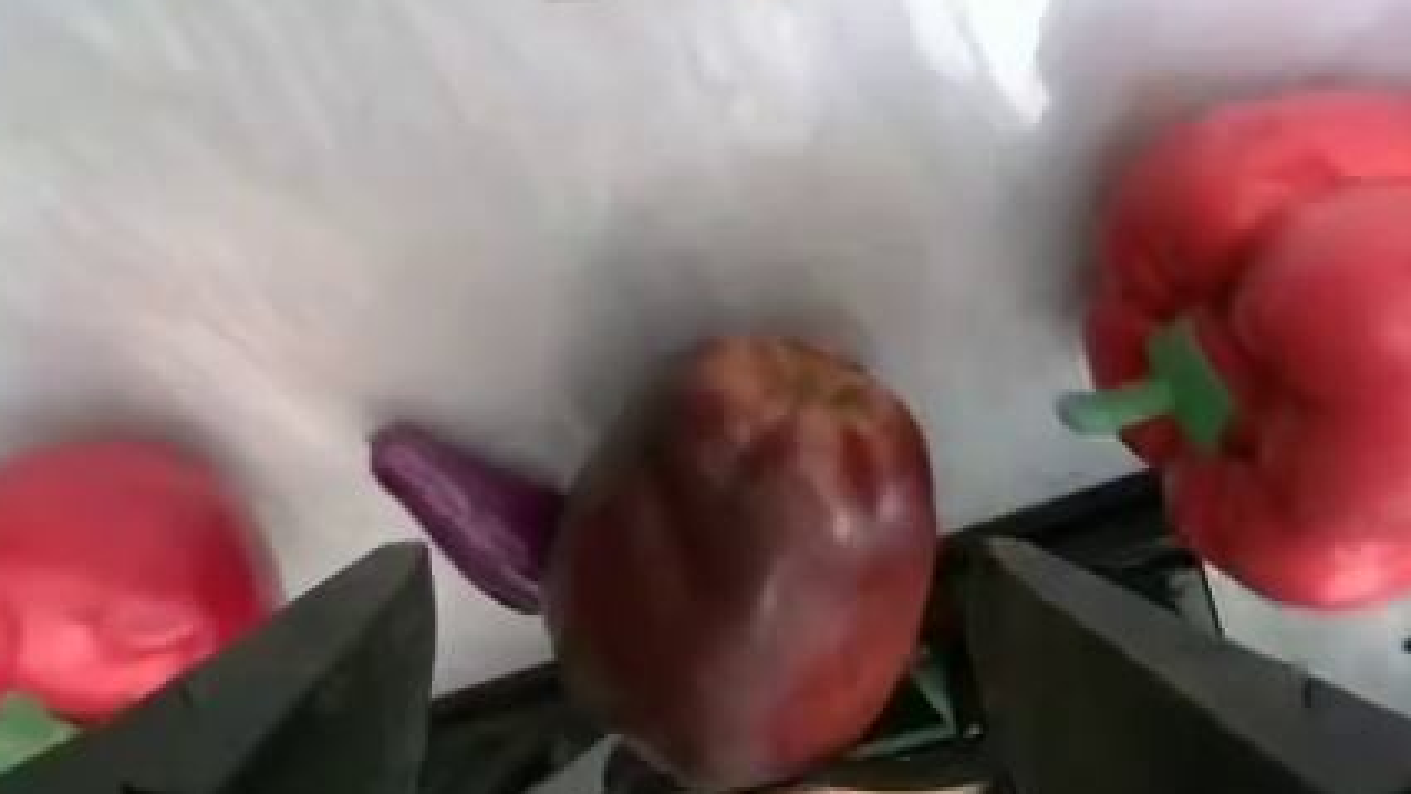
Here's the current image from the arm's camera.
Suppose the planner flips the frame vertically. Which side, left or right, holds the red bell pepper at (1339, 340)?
Right.
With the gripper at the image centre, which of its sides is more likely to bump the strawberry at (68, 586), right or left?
Left.
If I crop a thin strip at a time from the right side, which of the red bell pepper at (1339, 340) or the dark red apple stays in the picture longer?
The dark red apple.
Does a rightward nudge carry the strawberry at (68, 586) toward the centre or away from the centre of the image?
Toward the centre.
